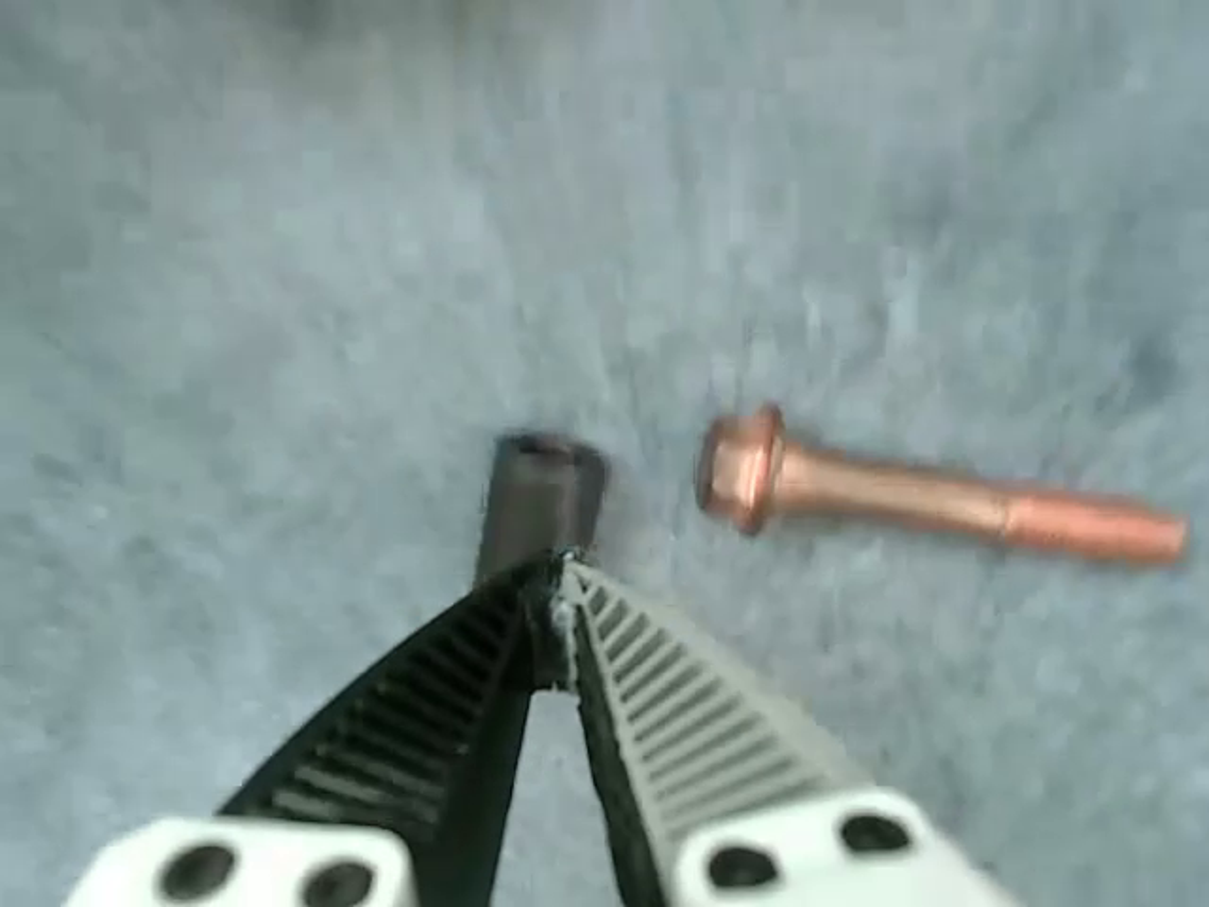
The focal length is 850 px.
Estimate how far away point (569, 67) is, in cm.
12.3
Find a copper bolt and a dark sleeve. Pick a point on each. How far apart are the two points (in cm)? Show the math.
Copper bolt: pixel (926, 503), depth ~ 13.3 cm
Dark sleeve: pixel (546, 496), depth ~ 13.3 cm
Gap across the image ~ 5.9 cm
Depth gap = 13.3 - 13.3 = 0.0 cm
Straight-line distance = sqrt(gap across the image**2 + depth gap**2) = sqrt(5.9**2 + 0.0**2) = 5.9 cm
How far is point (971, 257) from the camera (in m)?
0.126
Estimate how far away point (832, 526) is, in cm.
14.1
